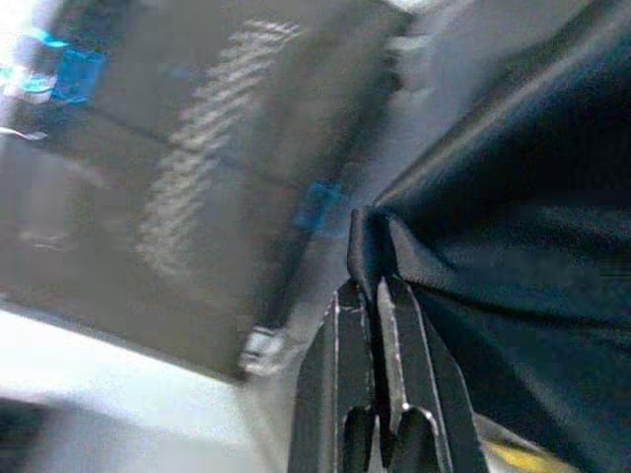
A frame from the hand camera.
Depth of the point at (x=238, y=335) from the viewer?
380 mm
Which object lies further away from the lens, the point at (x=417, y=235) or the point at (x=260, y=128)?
the point at (x=260, y=128)
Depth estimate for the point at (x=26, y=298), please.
316 mm
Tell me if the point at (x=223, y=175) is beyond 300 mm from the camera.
yep
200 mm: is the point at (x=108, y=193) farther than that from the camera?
yep
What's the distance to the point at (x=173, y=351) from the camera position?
355 mm
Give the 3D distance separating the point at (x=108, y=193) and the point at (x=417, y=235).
306 mm
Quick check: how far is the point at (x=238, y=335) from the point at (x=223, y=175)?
151 mm
